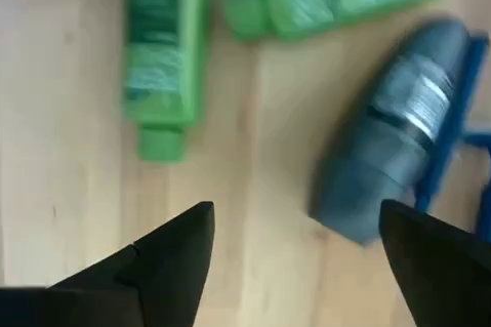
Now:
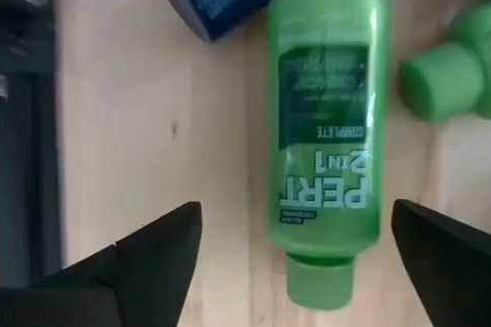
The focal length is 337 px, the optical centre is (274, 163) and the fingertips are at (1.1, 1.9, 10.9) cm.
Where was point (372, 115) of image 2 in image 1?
[185, 27]
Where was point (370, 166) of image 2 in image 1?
[187, 64]
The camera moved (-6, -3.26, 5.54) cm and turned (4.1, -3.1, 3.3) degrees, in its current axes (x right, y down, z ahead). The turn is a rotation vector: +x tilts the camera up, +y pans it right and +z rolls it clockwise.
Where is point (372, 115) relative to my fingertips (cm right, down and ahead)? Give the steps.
Same point in image 1: (185, 27)
Lens distortion: small
With the camera's turn undone = (185, 27) rotated by (-4.1, 3.1, -3.3) degrees = (200, 60)
Shift in x = 200 - 372 = -172 px
Pixels from centre = 200 - 274 = -74 px
Depth = (focal length × move right - pixels from centre × move ahead) / shift = (337 × (-6) - (-74) × 5.54) / (-172) = (-2022 - (-409.96)) / (-172) = -1612.04 / (-172) = 9.4 cm
Right of the camera = (x - centre x) × depth / focal length = (372 - 274) × 9.4 / 337 = 2.7 cm
Down from the camera = (y - centre y) × depth / focal length = (115 - 163) × 9.4 / 337 = -1.3 cm
From the fingertips = (right, down, depth) - fingertips = (2.7, -1.3, 9.4) - (1.1, 1.9, 10.9) = (1.6, -3.2, -1.5) cm
Between the fingers? no
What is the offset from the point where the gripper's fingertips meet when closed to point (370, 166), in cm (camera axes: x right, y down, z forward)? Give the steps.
Same point in image 1: (187, 64)
Lens distortion: small
With the camera's turn undone = (187, 64) rotated by (-4.1, 3.1, -3.3) degrees = (203, 95)
Shift in x = 203 - 370 = -167 px
Pixels from centre = 203 - 274 = -71 px
Depth = (focal length × move right - pixels from centre × move ahead) / shift = (337 × (-6) - (-71) × 5.54) / (-167) = (-2022 - (-393.34)) / (-167) = -1628.66 / (-167) = 9.8 cm
Right of the camera = (x - centre x) × depth / focal length = (370 - 274) × 9.8 / 337 = 2.8 cm
Down from the camera = (y - centre y) × depth / focal length = (166 - 163) × 9.8 / 337 = 0.1 cm
From the fingertips = (right, down, depth) - fingertips = (2.8, 0.1, 9.8) - (1.1, 1.9, 10.9) = (1.7, -1.8, -1.1) cm
Between the fingers? no
